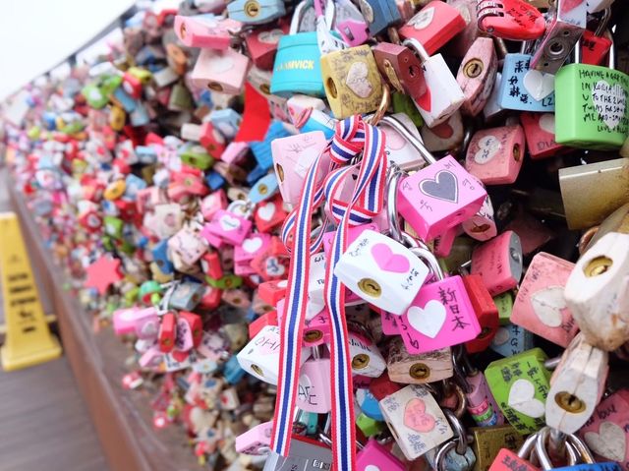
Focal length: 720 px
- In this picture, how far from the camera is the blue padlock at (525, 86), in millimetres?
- About 426 mm.
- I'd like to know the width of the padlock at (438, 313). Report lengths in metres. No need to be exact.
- About 0.05 m.
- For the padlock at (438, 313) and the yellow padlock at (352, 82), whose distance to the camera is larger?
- The yellow padlock.
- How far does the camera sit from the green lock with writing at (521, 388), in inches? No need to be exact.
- About 16 in.
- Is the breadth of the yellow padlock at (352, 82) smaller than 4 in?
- Yes.
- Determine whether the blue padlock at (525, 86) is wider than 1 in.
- Yes.
